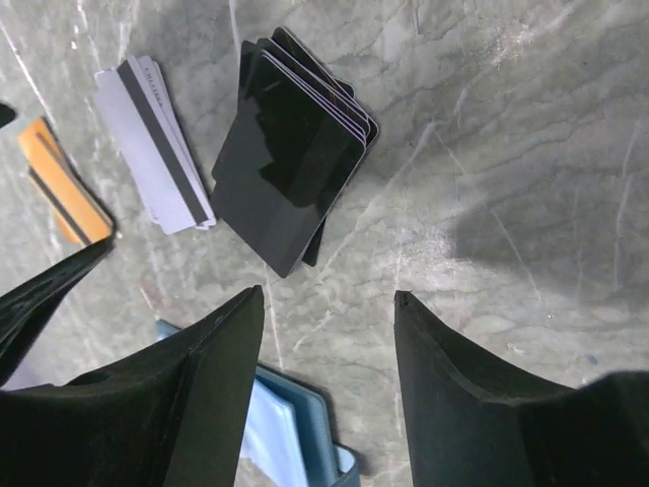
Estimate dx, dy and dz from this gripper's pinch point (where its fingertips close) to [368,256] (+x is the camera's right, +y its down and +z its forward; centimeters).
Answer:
(1.8, -1.3, 3.3)

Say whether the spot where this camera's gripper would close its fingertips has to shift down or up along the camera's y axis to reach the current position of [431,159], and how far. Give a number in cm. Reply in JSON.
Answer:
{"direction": "up", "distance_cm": 4.6}

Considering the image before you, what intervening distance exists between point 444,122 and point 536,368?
95 millimetres

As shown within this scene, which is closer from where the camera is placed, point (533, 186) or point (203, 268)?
point (533, 186)

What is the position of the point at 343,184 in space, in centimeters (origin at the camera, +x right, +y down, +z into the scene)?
(0.7, -2.2, 16.6)

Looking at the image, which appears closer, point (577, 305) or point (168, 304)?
point (577, 305)

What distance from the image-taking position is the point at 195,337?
0.324 ft

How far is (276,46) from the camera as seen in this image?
0.525ft

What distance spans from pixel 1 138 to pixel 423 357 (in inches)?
15.82

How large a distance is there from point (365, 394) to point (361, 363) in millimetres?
20

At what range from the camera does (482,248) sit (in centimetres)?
14.9

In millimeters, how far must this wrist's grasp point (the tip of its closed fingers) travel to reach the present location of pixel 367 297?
47

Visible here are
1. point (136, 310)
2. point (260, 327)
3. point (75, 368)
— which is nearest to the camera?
point (260, 327)

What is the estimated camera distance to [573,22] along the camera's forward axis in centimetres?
10.7

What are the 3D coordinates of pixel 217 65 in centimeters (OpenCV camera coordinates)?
(-4.5, -7.5, 18.6)

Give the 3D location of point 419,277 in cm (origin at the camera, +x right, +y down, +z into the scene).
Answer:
(3.7, 1.3, 17.1)

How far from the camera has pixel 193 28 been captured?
0.184 metres

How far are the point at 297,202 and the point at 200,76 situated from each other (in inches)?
2.82

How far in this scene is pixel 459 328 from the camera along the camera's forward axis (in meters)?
0.170

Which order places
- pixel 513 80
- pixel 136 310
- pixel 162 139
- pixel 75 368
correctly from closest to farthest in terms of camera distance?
1. pixel 513 80
2. pixel 162 139
3. pixel 136 310
4. pixel 75 368

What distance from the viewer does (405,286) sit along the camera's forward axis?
17.7 centimetres

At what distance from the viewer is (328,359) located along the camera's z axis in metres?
0.229

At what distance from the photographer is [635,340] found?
0.432 ft

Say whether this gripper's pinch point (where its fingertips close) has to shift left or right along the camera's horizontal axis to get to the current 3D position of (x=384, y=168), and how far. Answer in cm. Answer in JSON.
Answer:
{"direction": "right", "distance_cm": 2.1}

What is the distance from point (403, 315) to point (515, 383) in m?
0.053

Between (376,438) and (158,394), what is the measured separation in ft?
0.634

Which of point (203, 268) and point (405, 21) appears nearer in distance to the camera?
point (405, 21)
